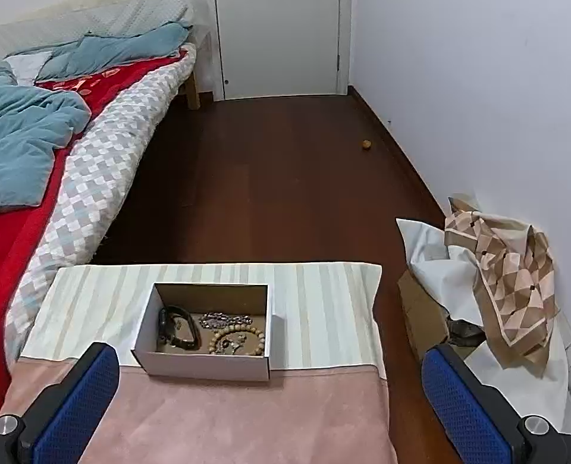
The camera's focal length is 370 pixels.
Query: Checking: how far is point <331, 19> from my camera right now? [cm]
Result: 205.5 cm or so.
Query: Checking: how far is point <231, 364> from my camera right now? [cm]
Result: 43.2 cm or so.
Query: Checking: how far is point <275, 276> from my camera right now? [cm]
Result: 60.9 cm or so.
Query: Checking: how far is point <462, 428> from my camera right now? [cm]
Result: 8.0 cm or so.
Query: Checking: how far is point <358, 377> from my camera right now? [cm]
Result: 46.7 cm or so.
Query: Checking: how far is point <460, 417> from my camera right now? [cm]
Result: 8.2 cm or so.
